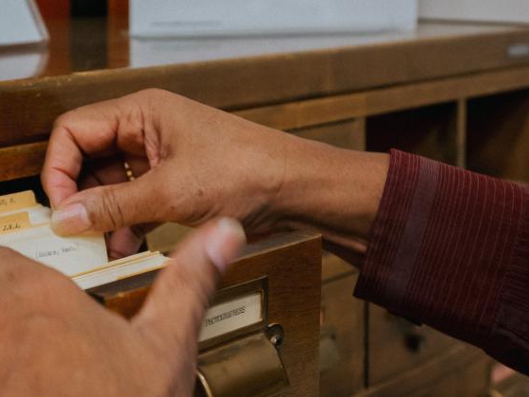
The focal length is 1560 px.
**If I'm looking through this camera, how far away is the shirt cuff at pixel (441, 245)?
A. 109.2 centimetres
B. 72.0 centimetres**
B

